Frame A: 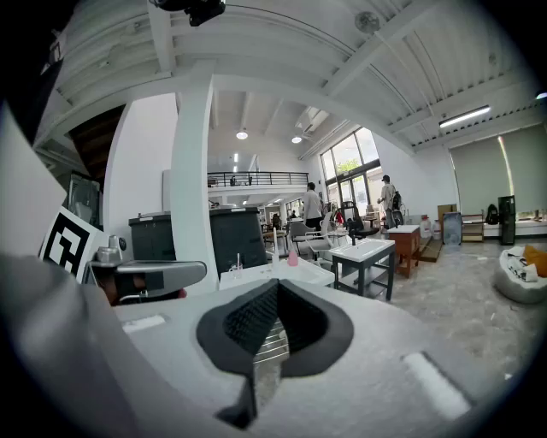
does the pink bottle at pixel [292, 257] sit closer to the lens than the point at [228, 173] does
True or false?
True
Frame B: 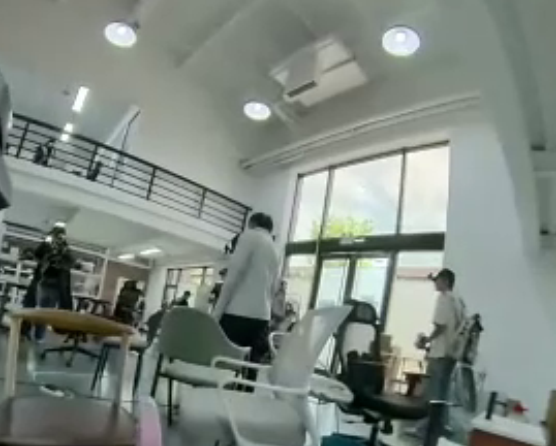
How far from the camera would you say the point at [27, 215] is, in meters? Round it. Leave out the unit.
4.9
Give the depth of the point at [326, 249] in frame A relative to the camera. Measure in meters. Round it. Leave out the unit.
1.7
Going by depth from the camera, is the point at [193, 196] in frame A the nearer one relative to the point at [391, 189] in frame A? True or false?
True
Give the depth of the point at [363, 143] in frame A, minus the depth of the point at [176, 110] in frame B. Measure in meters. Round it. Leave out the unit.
-1.9
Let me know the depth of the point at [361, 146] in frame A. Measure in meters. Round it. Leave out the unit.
4.5
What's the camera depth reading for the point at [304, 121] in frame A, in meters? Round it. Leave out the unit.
4.9
